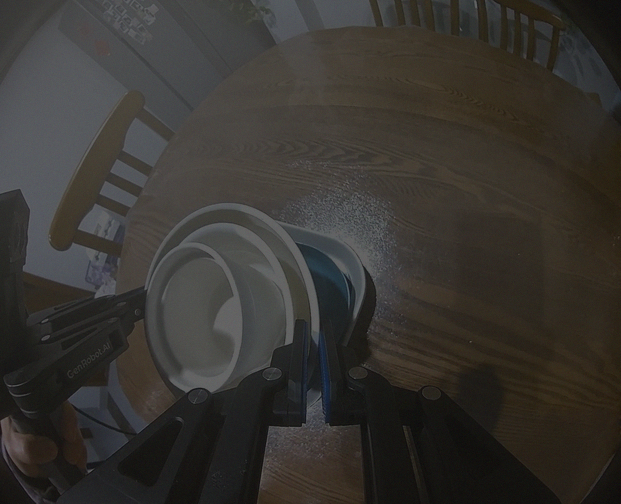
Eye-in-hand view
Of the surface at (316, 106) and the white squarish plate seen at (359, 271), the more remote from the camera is the surface at (316, 106).
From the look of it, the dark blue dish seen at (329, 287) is 16.8 centimeters from the camera.
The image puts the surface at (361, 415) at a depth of 6.4 centimeters.
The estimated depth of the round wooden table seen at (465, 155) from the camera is 18.6 centimeters.
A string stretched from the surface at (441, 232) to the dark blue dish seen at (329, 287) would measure 10.7 centimeters.
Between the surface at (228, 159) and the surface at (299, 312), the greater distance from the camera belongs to the surface at (228, 159).
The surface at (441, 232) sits 17.9 centimeters from the camera.
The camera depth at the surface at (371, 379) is 7.4 centimeters.
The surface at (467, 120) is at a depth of 19.2 centimeters.
